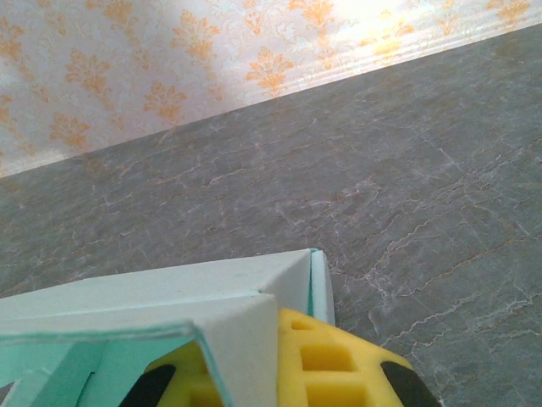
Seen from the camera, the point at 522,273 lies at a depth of 17.2 cm.
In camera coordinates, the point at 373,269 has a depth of 20.0 cm.
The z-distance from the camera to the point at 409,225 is 21.7 cm.
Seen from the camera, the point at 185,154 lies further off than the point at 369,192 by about 13.0 cm.
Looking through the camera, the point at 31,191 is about 42.5 cm away.
